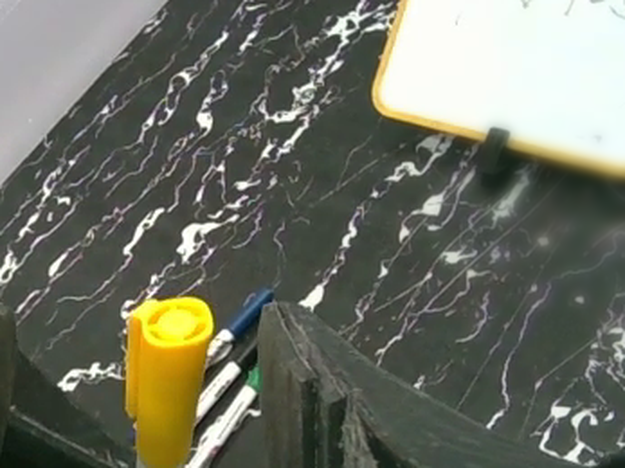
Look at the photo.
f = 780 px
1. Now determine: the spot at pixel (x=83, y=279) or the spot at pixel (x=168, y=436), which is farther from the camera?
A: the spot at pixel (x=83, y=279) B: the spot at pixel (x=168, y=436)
A
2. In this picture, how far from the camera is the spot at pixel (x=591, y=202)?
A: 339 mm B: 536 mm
B
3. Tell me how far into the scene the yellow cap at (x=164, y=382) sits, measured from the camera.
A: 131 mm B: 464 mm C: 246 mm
A
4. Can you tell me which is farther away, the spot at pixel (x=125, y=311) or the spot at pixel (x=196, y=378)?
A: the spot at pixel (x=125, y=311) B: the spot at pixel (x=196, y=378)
A
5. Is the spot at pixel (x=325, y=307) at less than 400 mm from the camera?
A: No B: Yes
A
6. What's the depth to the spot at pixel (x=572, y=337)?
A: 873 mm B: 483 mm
B
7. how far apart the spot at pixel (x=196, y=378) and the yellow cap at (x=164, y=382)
6 mm
